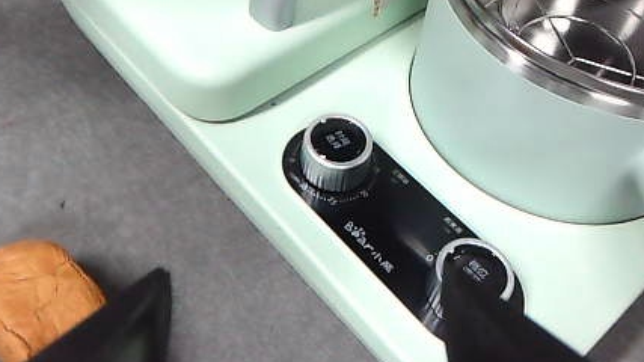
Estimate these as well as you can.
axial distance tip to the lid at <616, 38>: 23.7 centimeters
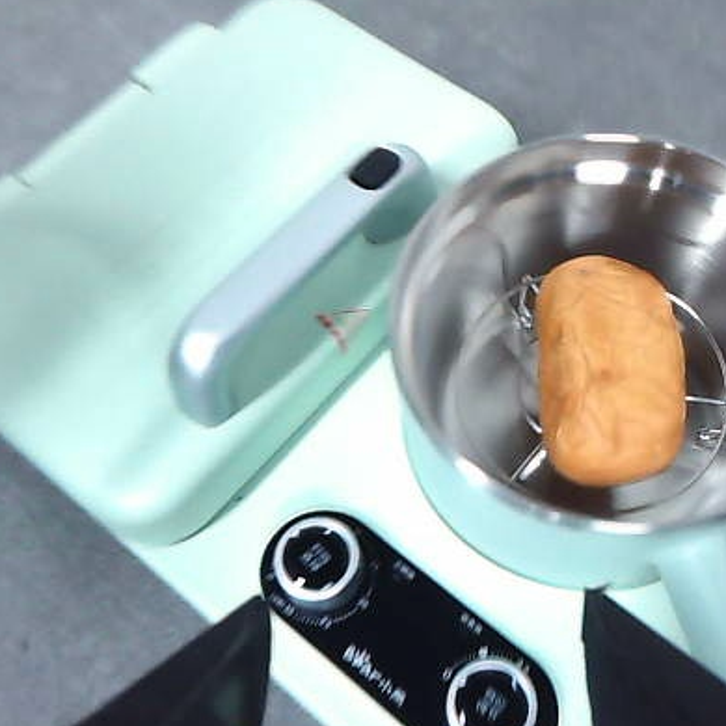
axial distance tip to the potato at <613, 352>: 17.1 centimeters
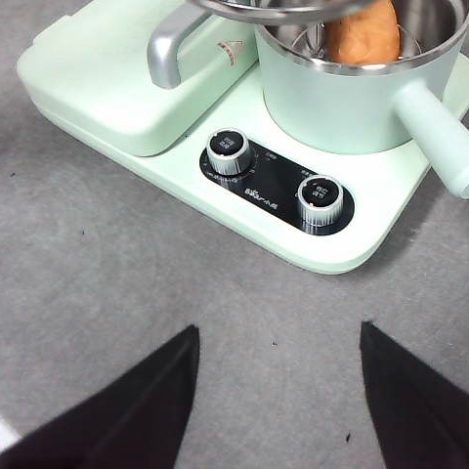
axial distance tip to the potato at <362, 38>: 22.9 centimeters
